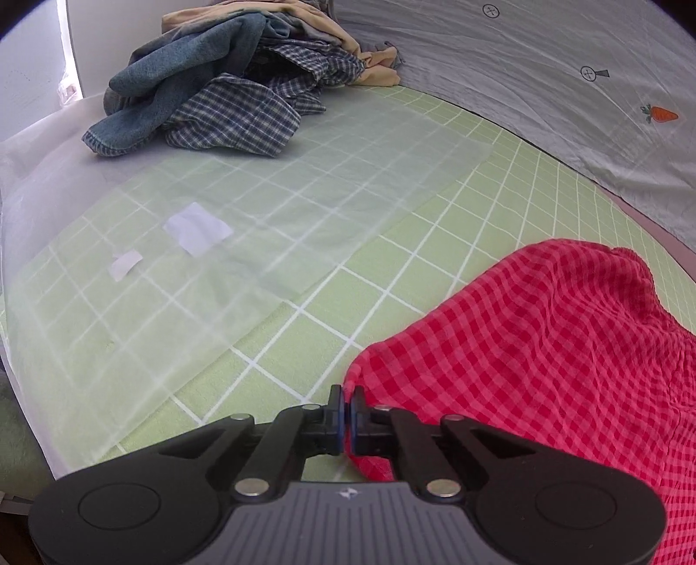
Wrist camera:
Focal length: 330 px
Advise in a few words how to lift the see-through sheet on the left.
Pinch an edge and lift gently.
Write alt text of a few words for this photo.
Gripper pinching red checked cloth near piled clothes
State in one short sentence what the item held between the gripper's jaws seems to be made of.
It seems to be made of thin woven cloth.
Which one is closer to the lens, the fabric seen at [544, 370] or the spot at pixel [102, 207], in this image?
The fabric seen at [544, 370]
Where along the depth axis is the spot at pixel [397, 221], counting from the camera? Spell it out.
Twenty-six centimetres
